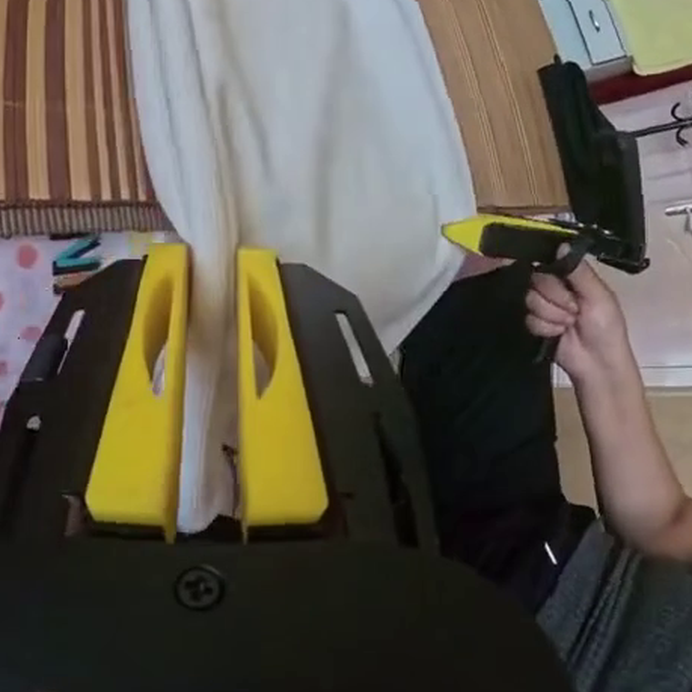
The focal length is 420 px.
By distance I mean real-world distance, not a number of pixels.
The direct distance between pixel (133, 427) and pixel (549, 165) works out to 1026 millimeters.
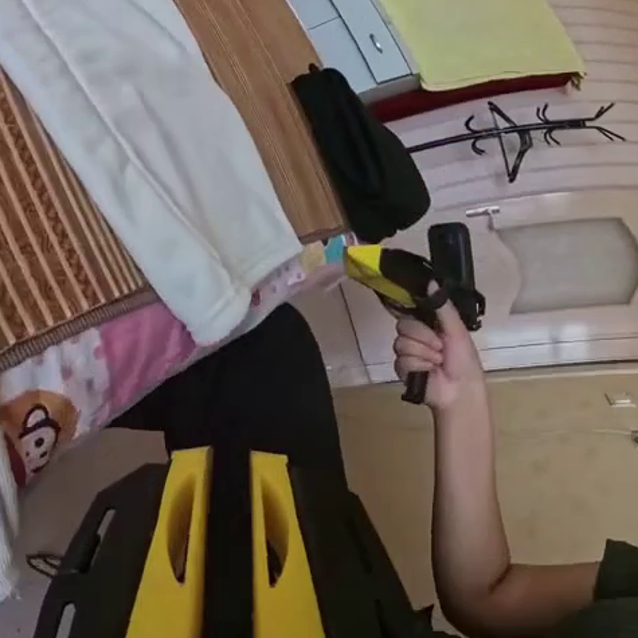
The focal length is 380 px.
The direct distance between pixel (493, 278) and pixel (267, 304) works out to 2358 millimeters.
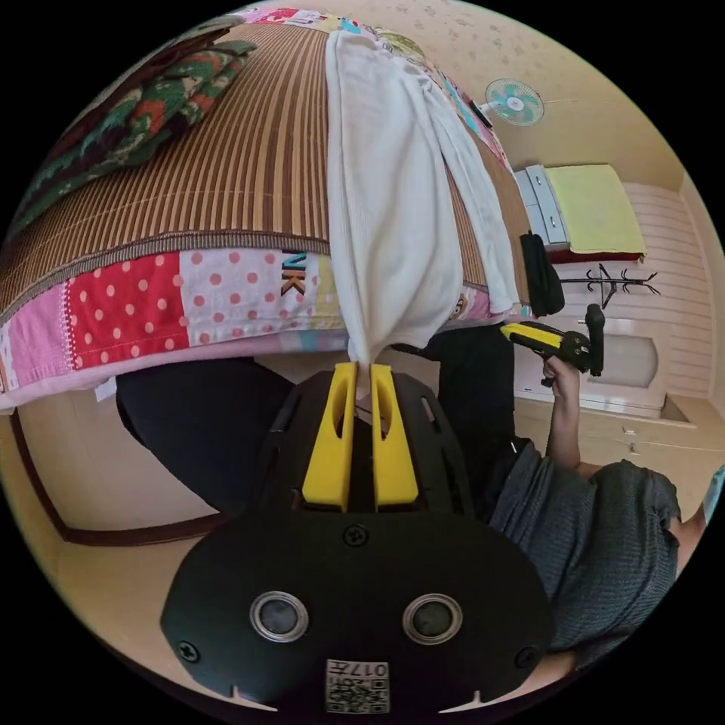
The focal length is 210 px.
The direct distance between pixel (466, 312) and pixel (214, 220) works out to 493 millimeters.
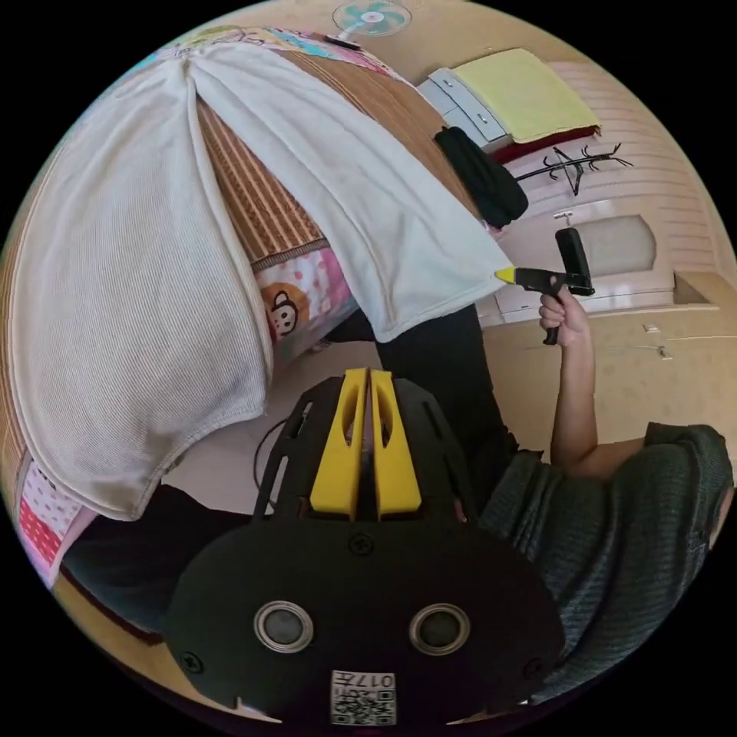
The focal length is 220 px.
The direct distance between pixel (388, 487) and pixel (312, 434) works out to 36 millimeters.
